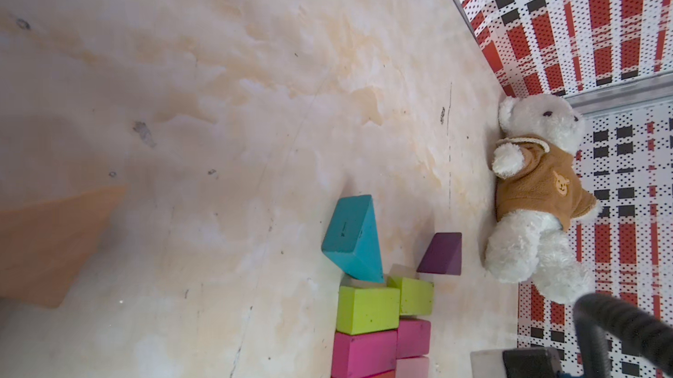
The purple triangle at pixel (441,255) is roughly 1.4 in across.
The camera is separated from the purple triangle at pixel (441,255) by 12.0 in.
Of the tan triangle at pixel (14,245) and the teal triangle at pixel (353,240), the camera is closer to the tan triangle.
